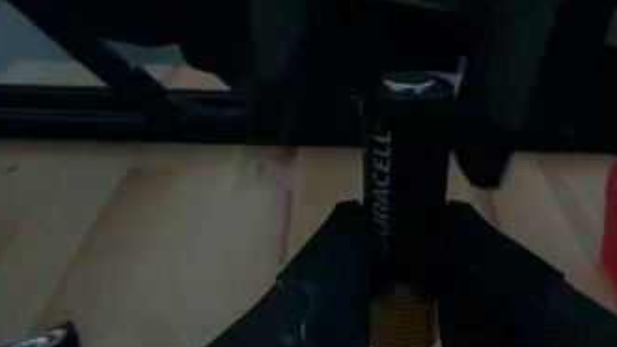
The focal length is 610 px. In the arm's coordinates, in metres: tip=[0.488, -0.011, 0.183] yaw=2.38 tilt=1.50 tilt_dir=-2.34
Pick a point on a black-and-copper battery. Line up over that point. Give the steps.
Black-and-copper battery: pixel (396, 198)
Spot straight below the gripper: (399, 227)
Offset right in the image: about -0.003 m
Offset up in the image: about -0.008 m (measured in the arm's xy plane; from this camera angle, the point appears above the landing spot)
Image right, in the arm's axes = (cos(yaw), sin(yaw)) = (cos(2.38), sin(2.38)) = (-0.724, 0.690)
Image up, in the arm's axes = (-sin(yaw), cos(yaw)) = (-0.690, -0.724)
Move = offset right * image right + offset up * image up = -0.003 * (-0.724, 0.690) + (-0.008) * (-0.690, -0.724) = (0.008, 0.004) m
Goal = tip + move = (0.488, -0.011) + (0.008, 0.004) = (0.496, -0.007) m
Length of the move = sqrt(0.008^2 + 0.004^2) = 0.009 m
Lined up already (within 0.02 m)? 0.009 < 0.02, so yes
